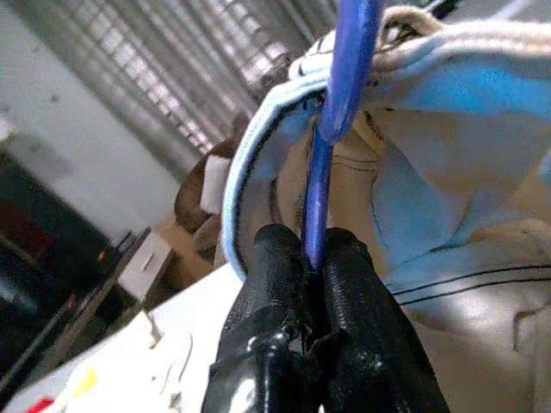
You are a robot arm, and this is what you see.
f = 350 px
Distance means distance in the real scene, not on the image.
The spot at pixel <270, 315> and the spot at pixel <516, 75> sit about 0.064 m from each other.
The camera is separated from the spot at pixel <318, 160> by 0.083 m.
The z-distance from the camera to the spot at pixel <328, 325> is 0.067 m.
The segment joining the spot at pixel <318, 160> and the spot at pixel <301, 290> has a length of 0.032 m.
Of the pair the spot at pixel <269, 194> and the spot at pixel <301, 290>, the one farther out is the spot at pixel <269, 194>.
